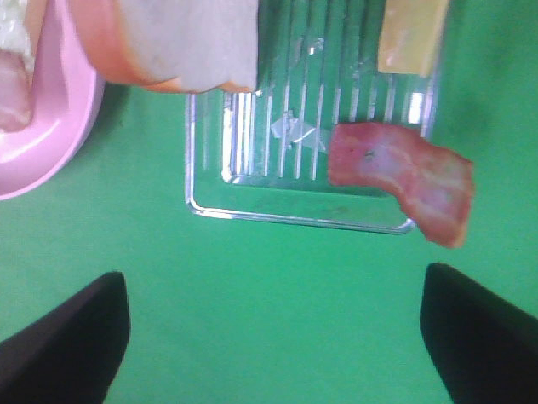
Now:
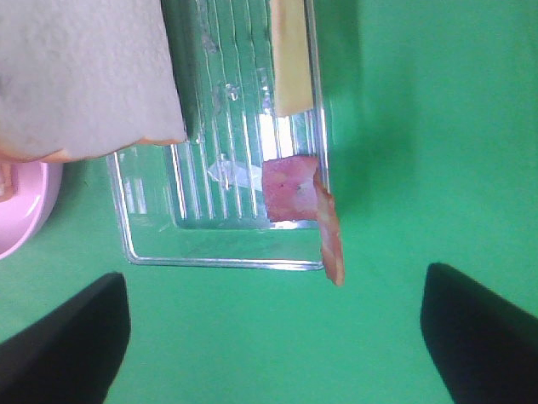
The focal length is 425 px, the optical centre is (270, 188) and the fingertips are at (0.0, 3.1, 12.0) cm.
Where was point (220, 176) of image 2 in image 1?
[283, 133]
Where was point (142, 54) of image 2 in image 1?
out of view
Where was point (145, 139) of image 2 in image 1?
[230, 82]
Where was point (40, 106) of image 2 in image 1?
[170, 21]
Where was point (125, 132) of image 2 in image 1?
[220, 70]
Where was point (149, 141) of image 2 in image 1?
[232, 85]
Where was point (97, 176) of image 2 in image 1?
[136, 117]
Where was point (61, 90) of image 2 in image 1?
[187, 8]
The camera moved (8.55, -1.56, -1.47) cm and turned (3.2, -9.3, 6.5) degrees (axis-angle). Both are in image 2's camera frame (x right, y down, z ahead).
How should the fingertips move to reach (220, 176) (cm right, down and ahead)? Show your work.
Same point in image 1: (283, 133)
Lens distortion: small
Corrected for the turn = (283, 133) rotated by (-3.2, 9.3, -6.5) degrees = (348, 151)
Disparity in x = 348 - 220 = 128 px
Pixels from centre = 348 - 270 = 78 px
Depth = (focal length · move right - pixels from centre · move ahead) / disparity = (425 · 8.55 - 78 · (-1.47)) / 128 = (3633.75 - (-114.66)) / 128 = 3748.41 / 128 = 29.3 cm
Right of the camera = (x - centre x) · depth / focal length = (220 - 270) · 29.3 / 425 = -3.4 cm
Down from the camera = (y - centre y) · depth / focal length = (176 - 188) · 29.3 / 425 = -0.8 cm
From the fingertips = (right, down, depth) - fingertips = (-3.4, -0.8, 29.3) - (0.0, 3.1, 12.0) = (-3.4, -3.9, 17.3) cm
Would closing now pinch that exact spot? no
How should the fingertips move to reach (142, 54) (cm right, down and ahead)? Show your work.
Same point in image 1: out of view, so can't triangulate
Depth by eye ≈ 25.0 cm
Right of the camera ≈ -7.4 cm
Down from the camera ≈ -7.8 cm
From the fingertips = (right, down, depth) - fingertips = (-7.4, -7.8, 25.0) - (0.0, 3.1, 12.0) = (-7.4, -10.9, 13.0) cm
Would closing now pinch that exact spot? no
